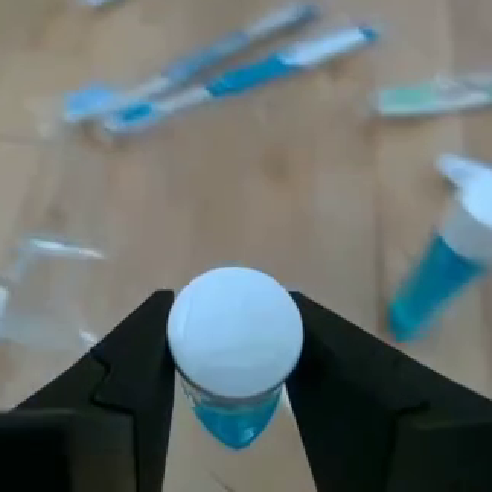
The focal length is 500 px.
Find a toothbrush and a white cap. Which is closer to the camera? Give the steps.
Toothbrush: pixel (96, 101), depth: about 29.1 cm
White cap: pixel (235, 319), depth: about 8.1 cm
Comparison: 8.1 < 29.1
Closer: white cap
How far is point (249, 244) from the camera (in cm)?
24.9
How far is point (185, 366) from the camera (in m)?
0.078
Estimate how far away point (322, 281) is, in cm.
23.7
